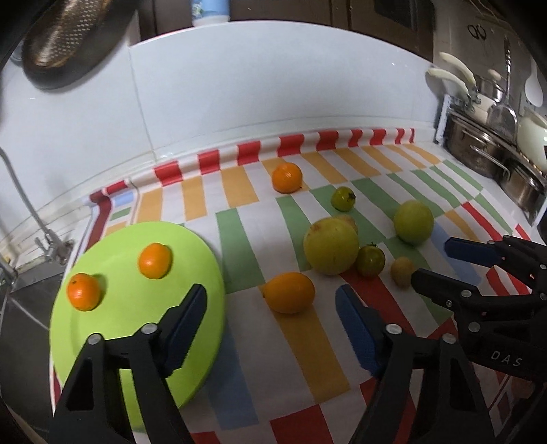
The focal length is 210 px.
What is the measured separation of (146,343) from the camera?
0.199ft

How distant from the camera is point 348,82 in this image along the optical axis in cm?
30.2

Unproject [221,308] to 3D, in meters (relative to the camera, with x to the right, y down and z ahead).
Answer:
(-0.036, 0.056, 0.144)

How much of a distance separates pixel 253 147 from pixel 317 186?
122 millimetres

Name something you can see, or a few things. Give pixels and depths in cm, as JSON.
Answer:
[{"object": "lime green plate", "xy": [112, 328], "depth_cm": 14.1}]

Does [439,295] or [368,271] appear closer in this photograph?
[439,295]

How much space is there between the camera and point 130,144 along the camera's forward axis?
261 millimetres

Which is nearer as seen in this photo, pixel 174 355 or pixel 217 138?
pixel 174 355

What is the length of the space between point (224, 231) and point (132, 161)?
0.221 metres

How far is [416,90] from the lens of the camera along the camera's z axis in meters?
0.338

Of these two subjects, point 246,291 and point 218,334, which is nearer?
point 218,334

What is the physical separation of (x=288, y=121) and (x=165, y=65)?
0.227 meters

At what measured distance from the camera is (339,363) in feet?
0.414

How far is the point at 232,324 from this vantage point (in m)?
0.154

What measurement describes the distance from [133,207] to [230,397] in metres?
0.299

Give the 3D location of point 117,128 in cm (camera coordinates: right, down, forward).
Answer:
(-23.9, -16.1, 23.3)

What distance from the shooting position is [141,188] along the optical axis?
0.298 m

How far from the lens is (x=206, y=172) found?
32.4 cm
